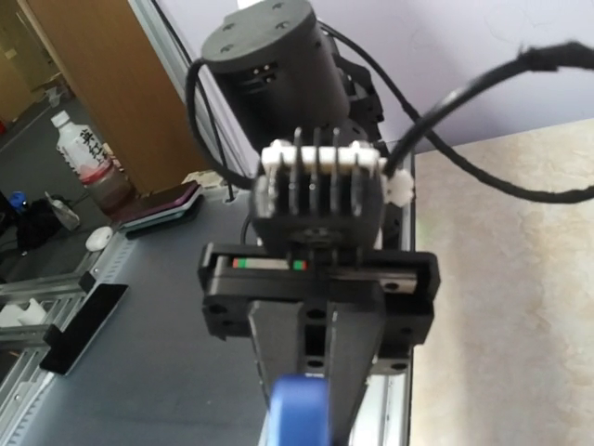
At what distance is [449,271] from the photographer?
1.565 ft

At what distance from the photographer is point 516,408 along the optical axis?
338mm

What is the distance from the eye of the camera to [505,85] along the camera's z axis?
0.62 m

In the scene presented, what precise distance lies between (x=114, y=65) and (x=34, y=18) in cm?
30.6

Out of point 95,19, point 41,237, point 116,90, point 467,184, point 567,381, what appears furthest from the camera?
point 41,237

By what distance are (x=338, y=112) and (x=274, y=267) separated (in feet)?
0.28

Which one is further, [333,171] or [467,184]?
[467,184]

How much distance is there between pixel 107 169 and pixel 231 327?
2.419ft

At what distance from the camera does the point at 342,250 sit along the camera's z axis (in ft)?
0.47

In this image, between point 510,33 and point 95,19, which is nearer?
point 510,33

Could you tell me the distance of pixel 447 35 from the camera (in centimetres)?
59.7

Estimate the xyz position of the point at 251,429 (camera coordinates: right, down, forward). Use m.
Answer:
(-0.039, 0.192, 0.420)

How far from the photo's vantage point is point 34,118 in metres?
5.89

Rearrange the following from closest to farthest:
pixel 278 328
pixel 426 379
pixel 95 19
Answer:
pixel 278 328, pixel 426 379, pixel 95 19

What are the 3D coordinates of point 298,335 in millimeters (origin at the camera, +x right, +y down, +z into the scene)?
(2, 41, 172)

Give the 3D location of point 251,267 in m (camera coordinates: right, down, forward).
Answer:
(-0.016, 0.017, 0.188)

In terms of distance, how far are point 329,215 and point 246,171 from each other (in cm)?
70.2

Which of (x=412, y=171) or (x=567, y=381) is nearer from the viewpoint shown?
(x=567, y=381)

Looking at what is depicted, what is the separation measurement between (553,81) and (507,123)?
0.09m

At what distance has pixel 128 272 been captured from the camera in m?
0.72

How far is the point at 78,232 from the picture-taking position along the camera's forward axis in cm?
301.6

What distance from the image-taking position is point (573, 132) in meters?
0.57

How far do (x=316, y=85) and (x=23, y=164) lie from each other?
5.30m
